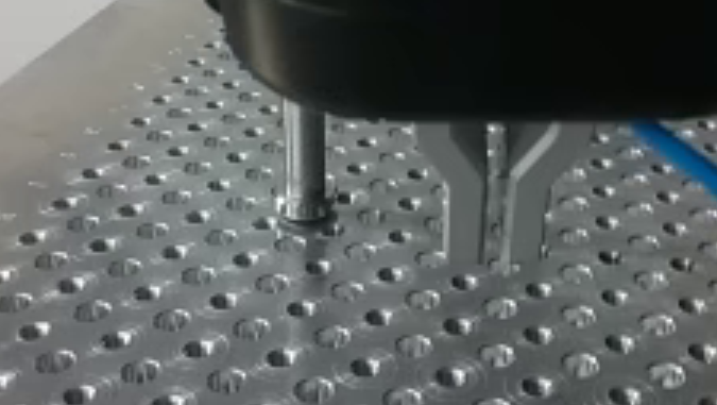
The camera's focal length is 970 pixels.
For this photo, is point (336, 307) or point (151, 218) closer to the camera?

point (336, 307)

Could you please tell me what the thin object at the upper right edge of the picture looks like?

It looks like a blue cable or tube.

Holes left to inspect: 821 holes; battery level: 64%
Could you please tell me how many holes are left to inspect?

There are 821 holes left to inspect.

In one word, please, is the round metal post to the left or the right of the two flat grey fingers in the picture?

Left

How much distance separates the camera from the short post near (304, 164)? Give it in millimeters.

278

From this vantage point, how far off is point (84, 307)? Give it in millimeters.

249

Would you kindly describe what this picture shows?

A dark device with two grey gripper fingers is above a metal surface covered in rows of holes, with a shiny cylindrical post nearby.

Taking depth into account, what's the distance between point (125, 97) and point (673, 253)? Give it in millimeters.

205

